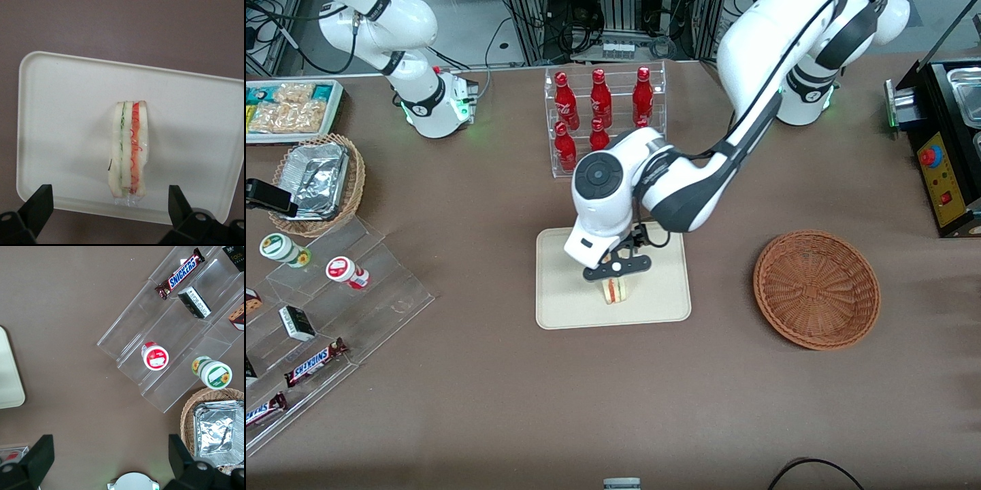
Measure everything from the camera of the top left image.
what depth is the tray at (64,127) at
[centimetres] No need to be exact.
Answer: around 33 centimetres
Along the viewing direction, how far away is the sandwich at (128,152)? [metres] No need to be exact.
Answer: around 0.29 metres
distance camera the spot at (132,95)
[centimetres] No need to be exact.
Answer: around 32 centimetres
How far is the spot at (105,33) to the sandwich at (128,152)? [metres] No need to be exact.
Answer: around 0.18 metres
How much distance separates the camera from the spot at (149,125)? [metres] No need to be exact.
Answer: around 0.32 metres
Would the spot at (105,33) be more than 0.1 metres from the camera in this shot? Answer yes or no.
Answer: yes
